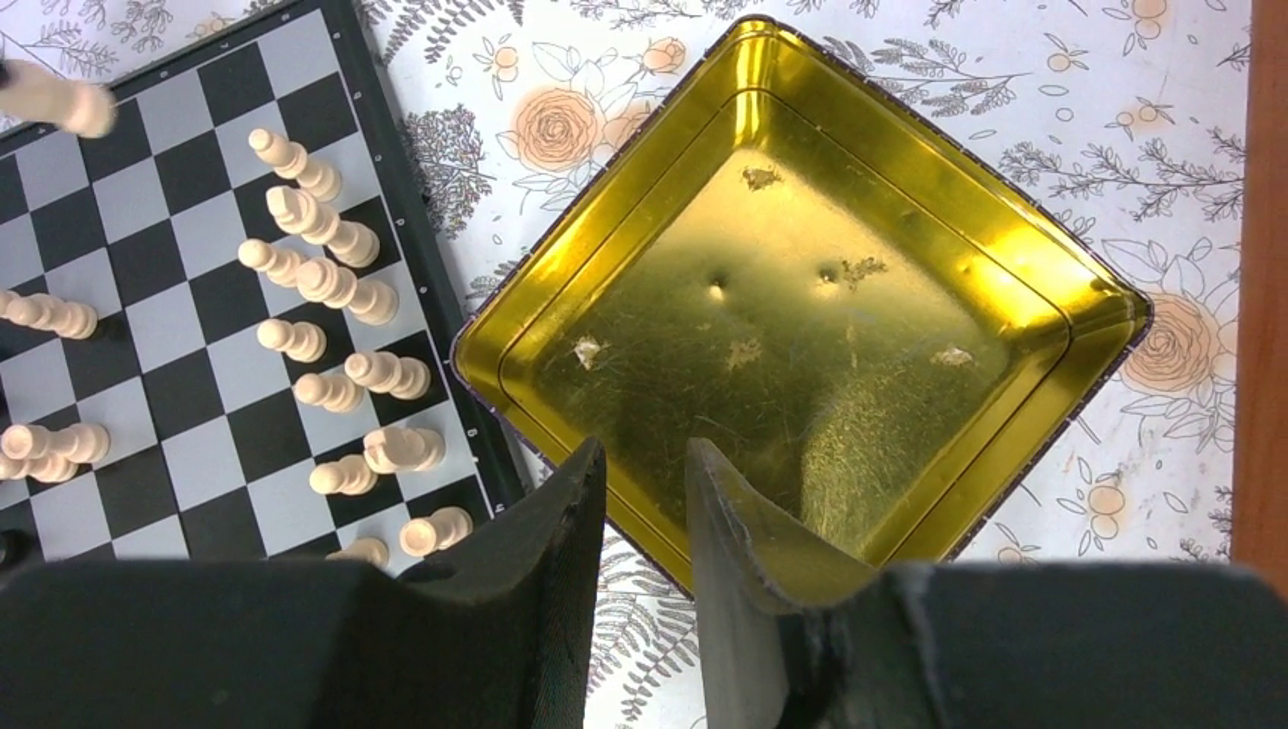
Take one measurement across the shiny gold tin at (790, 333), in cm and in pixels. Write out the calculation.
Real size ≈ 17.3 cm
Opposite edges: (606, 171), (989, 508)
Apparent size = sqrt((989 - 606)^2 + (508 - 171)^2) = 510 px
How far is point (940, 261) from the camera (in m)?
0.261
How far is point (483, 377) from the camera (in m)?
0.246
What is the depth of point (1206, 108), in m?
0.260
